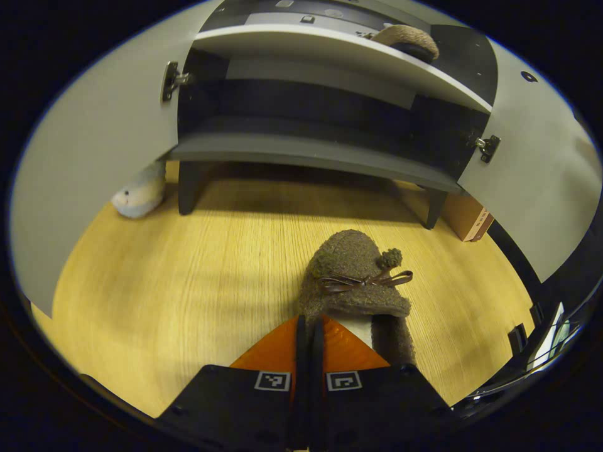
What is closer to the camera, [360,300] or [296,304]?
[360,300]

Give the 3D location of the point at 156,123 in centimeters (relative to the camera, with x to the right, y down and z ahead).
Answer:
(-17.0, -13.6, 15.8)

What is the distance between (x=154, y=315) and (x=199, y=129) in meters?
0.332

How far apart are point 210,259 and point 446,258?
426 millimetres

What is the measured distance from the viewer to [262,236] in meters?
0.306

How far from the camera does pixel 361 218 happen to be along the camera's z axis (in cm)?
38.0

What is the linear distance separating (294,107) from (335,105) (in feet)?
0.384

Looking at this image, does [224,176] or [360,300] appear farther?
[224,176]

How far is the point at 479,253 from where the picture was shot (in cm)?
35.2

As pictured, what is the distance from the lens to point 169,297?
0.199 m

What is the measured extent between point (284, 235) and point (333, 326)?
21.2 centimetres

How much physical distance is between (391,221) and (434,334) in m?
0.267

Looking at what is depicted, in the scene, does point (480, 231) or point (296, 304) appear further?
point (480, 231)

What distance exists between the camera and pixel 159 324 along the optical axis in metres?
0.168

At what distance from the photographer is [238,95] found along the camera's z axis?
0.417m

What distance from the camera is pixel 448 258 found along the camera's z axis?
325 millimetres

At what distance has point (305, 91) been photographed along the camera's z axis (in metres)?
0.429

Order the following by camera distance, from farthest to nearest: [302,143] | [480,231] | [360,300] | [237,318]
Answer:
1. [480,231]
2. [302,143]
3. [237,318]
4. [360,300]

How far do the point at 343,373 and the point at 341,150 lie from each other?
28.6 centimetres

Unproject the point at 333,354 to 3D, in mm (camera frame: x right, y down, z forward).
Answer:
(16, 78, 86)

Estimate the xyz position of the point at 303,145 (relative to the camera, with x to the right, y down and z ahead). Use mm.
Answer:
(2, -124, 254)

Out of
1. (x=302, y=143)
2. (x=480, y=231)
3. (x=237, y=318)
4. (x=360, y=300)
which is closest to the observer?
(x=360, y=300)

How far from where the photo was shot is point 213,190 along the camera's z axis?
0.376 m
